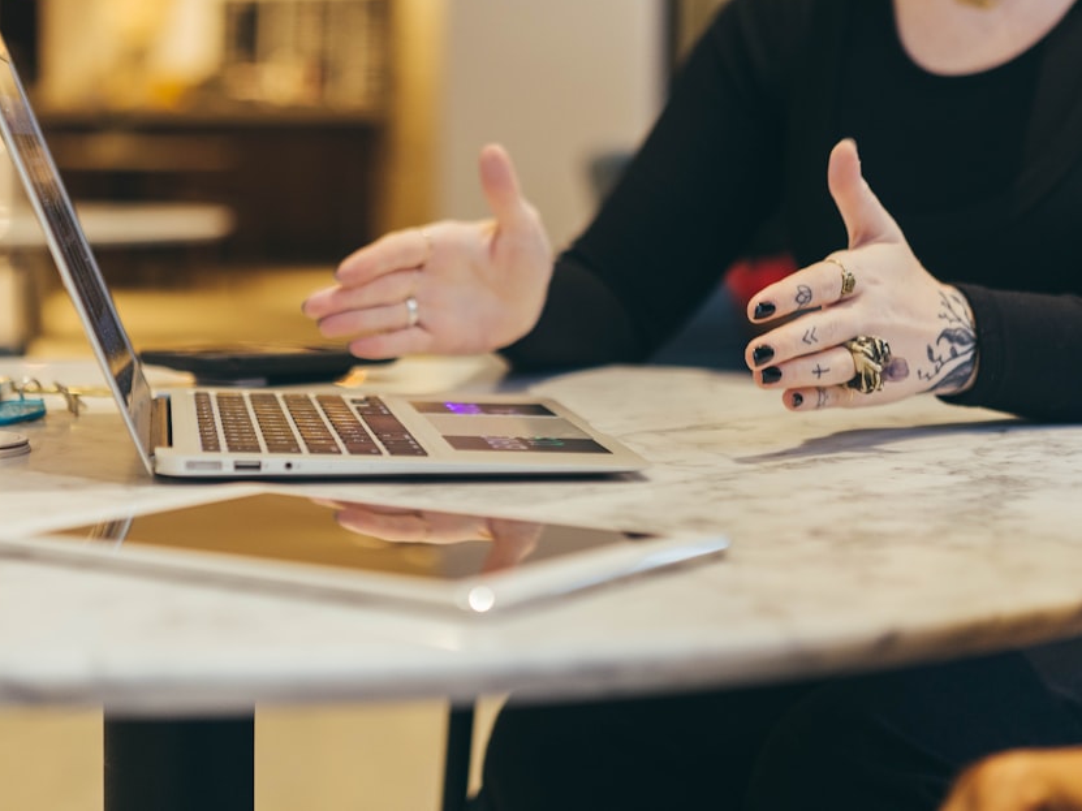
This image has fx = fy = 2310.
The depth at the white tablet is 83.7cm.
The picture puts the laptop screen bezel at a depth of 100.5cm.
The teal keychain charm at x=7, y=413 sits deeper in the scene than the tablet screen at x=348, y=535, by 29.5cm.
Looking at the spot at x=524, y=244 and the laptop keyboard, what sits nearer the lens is the laptop keyboard.
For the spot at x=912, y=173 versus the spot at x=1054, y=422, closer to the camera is the spot at x=1054, y=422.
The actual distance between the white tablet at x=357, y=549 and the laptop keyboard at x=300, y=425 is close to 24.7cm.
